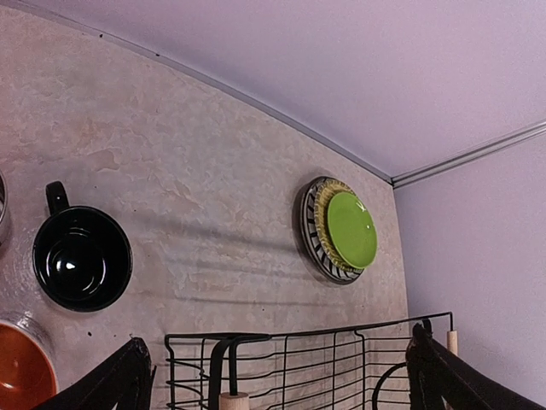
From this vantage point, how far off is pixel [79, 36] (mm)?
325 millimetres from the camera.
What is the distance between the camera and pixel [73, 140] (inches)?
About 11.8 inches.
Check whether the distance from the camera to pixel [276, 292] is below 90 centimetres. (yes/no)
Yes.
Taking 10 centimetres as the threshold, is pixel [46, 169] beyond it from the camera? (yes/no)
Yes.
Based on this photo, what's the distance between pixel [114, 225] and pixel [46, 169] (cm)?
It's about 13.5 centimetres.
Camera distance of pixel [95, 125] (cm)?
It's roughly 32.4 centimetres from the lens.
